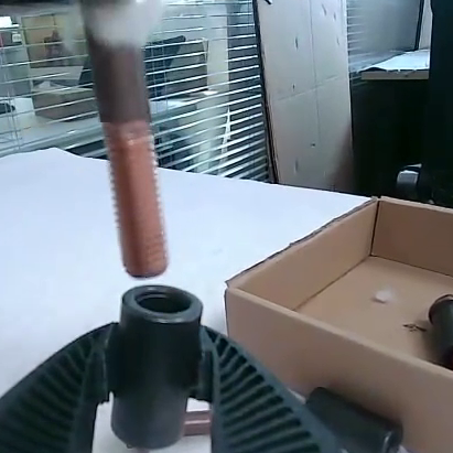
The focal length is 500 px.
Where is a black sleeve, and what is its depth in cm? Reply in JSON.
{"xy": [154, 357], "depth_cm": 11.7}
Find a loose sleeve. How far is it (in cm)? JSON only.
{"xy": [354, 427], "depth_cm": 20.4}
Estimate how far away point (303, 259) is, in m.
0.300
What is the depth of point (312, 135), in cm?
176.7
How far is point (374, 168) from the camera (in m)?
2.027
